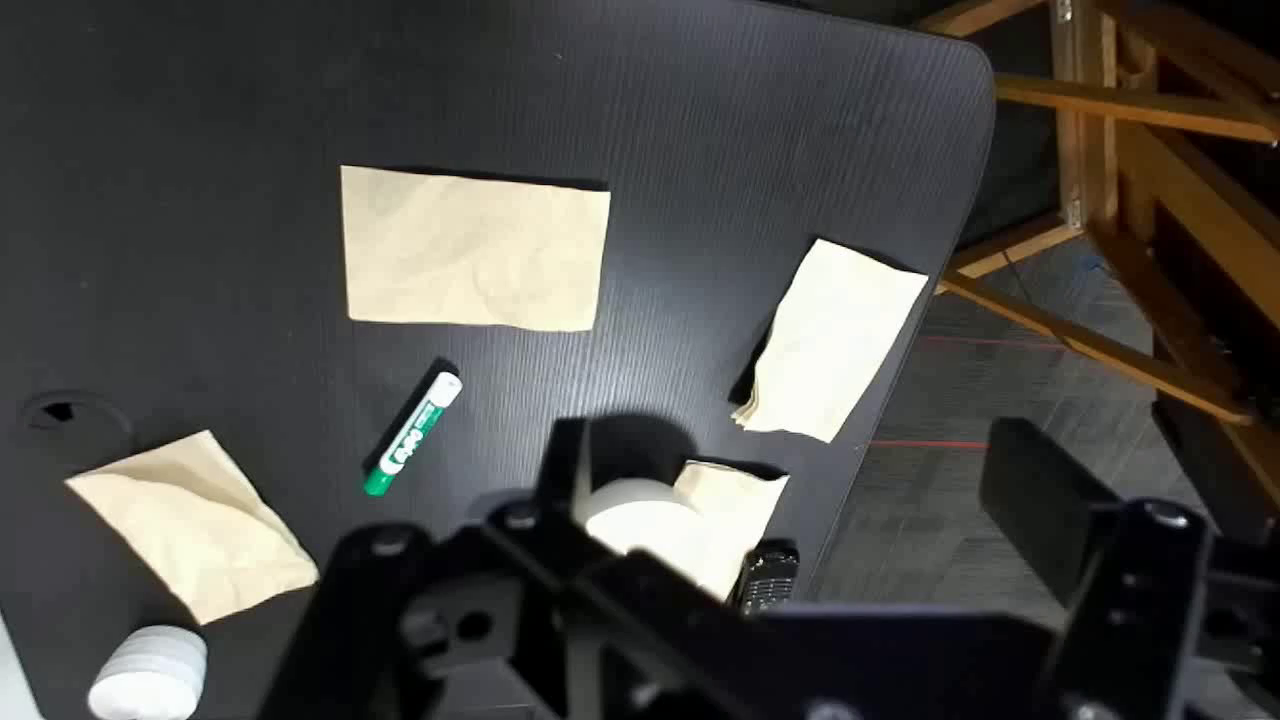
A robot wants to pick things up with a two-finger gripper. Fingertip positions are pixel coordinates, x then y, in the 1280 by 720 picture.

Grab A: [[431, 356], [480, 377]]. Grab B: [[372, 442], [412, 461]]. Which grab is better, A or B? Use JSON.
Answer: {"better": "B", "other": "slips"}

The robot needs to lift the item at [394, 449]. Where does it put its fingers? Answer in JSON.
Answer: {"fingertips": [[385, 419], [432, 440]]}

